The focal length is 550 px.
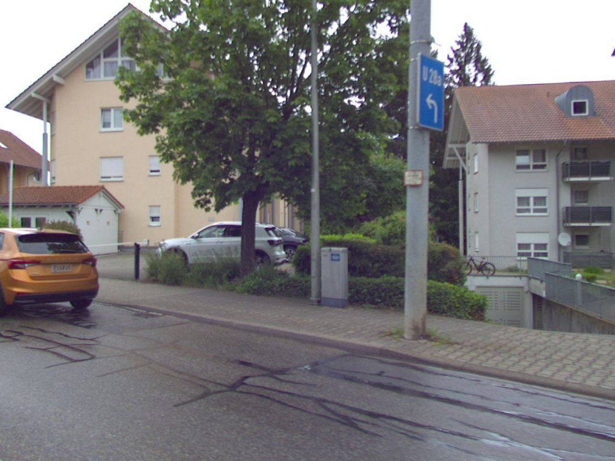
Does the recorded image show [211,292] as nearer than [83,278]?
No

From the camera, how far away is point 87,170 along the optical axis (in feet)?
99.8

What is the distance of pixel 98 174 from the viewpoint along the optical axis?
99.7 feet

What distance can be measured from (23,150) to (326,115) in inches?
2327

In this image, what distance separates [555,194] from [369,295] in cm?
3008

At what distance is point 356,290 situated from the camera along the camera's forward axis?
1039cm

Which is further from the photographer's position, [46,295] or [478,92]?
[478,92]

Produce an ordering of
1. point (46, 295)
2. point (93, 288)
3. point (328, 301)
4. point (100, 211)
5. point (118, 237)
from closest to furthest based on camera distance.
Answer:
1. point (46, 295)
2. point (93, 288)
3. point (328, 301)
4. point (100, 211)
5. point (118, 237)

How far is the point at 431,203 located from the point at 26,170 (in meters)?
59.9

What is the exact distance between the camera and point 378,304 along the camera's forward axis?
10.1m

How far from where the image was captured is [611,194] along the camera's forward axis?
37351 millimetres

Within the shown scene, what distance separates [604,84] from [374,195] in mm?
36319

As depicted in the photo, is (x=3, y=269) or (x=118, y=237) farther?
(x=118, y=237)

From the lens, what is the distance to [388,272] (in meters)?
11.9

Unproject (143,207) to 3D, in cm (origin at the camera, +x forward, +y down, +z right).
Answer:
(3010, -125, -916)

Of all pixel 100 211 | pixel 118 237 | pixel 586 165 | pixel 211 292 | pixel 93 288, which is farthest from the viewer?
pixel 586 165

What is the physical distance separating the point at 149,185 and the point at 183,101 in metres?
20.0

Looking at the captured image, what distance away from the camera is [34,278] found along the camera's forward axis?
7.85 metres

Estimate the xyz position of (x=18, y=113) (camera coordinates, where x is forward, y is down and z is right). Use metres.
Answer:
(30.55, -6.58, -16.76)

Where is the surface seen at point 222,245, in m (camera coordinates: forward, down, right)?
(16.54, 0.44, -2.60)

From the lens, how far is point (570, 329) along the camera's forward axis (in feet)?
67.5

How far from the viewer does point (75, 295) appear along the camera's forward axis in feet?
26.9

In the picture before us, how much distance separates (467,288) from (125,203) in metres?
24.5
